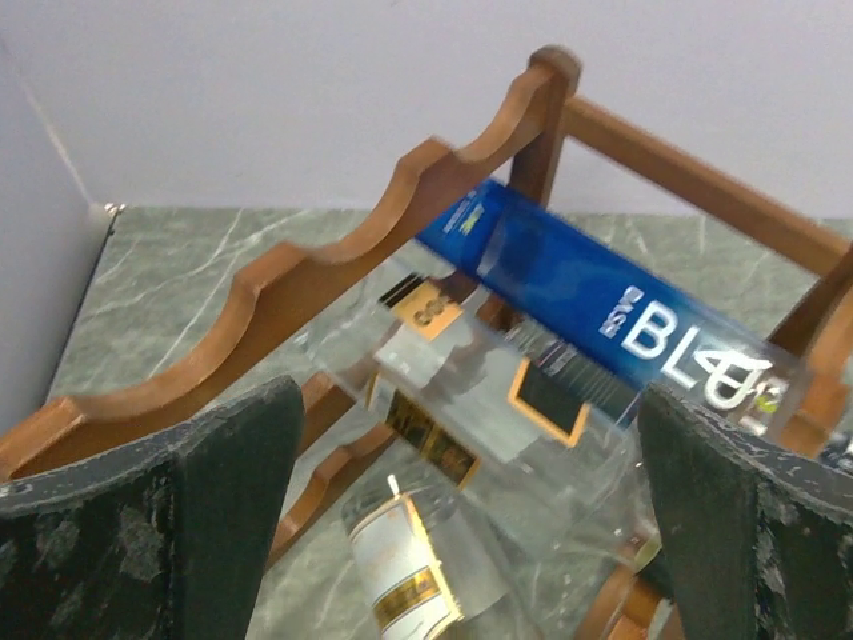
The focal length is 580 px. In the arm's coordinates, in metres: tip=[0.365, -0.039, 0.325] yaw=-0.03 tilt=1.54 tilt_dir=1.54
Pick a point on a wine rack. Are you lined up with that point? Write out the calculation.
Wine rack: pixel (328, 267)
Going straight down, the gripper lands at: (438, 593)
Offset right in the image ≈ -0.060 m
Offset up in the image ≈ 0.094 m
Image right, in the arm's axes = (cos(yaw), sin(yaw)) = (cos(-0.03), sin(-0.03)) = (1.000, -0.030)
Image up, in the arm's axes = (-sin(yaw), cos(yaw)) = (0.030, 1.000)
Move = offset right × image right + offset up × image up = -0.060 × (1.000, -0.030) + 0.094 × (0.030, 1.000) = (-0.057, 0.096) m
Goal = tip + move = (0.365, -0.039) + (-0.057, 0.096) = (0.308, 0.057) m
Length of the move = √((-0.057)² + 0.096²) = 0.112 m
Lined up (within 0.02 m)? 0.112 ≥ 0.02, so no
